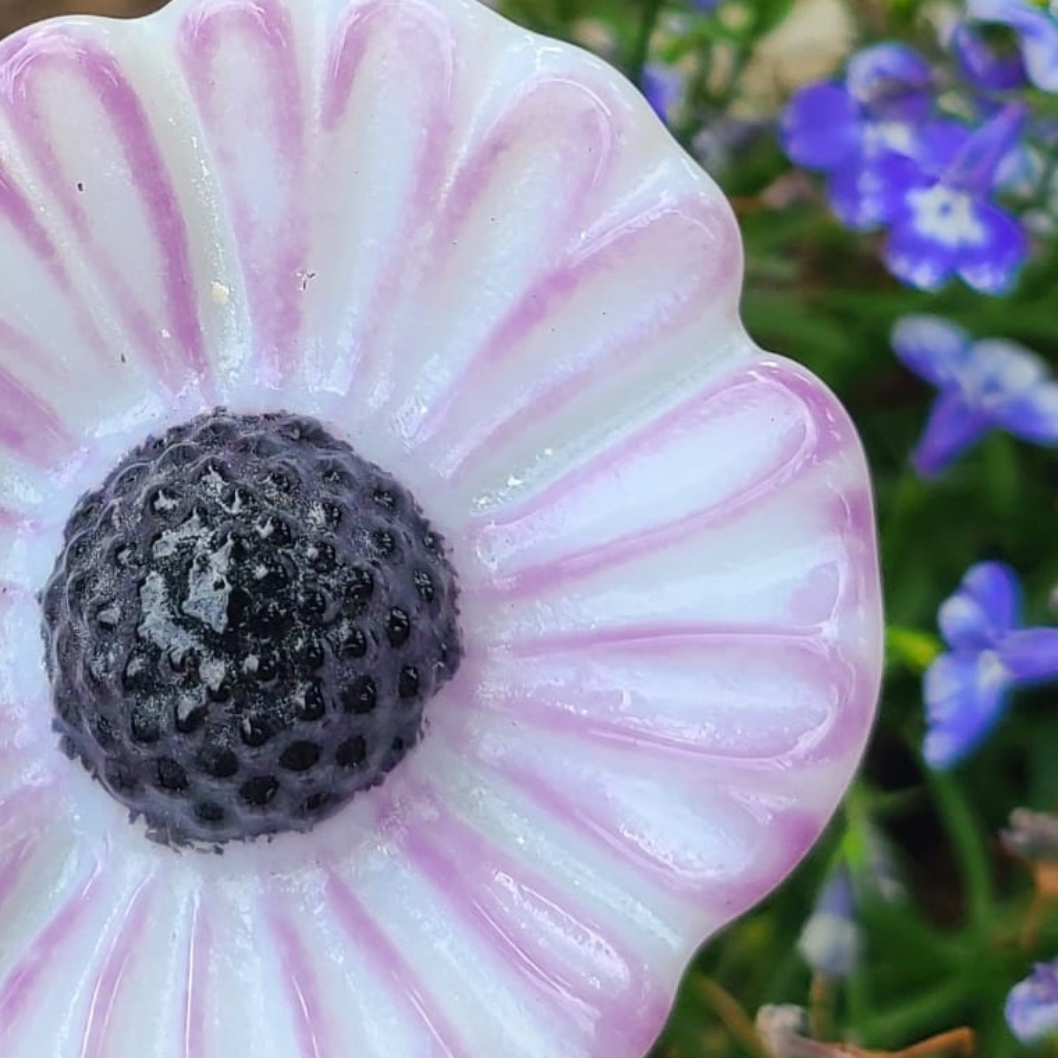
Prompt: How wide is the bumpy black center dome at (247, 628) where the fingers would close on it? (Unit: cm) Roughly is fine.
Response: 3

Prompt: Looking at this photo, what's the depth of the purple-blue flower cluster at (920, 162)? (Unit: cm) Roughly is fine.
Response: 26

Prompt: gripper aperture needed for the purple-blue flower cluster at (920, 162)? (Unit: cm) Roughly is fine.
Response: 2

